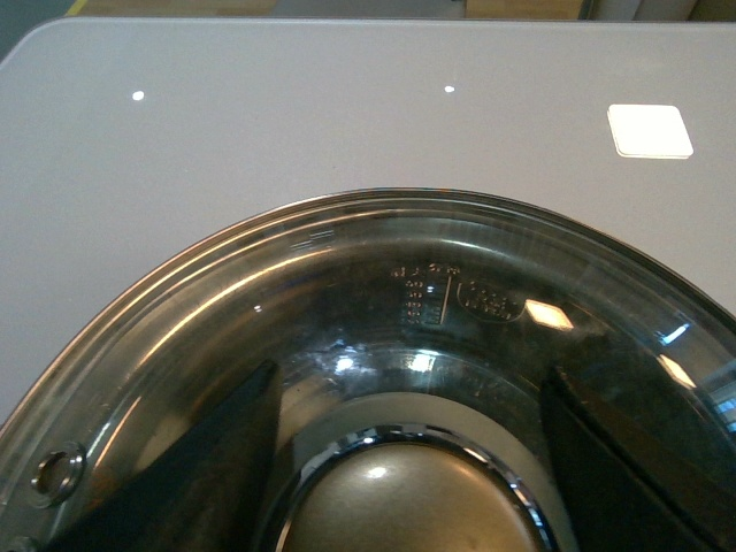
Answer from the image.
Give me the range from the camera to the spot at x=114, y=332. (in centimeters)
14.4 centimeters
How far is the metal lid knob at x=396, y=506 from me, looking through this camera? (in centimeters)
7.6 centimeters
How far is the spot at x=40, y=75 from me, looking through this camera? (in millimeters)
474 millimeters
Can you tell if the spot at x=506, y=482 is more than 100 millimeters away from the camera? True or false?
false
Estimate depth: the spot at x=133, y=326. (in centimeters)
14.7 centimeters
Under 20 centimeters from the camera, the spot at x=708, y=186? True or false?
false
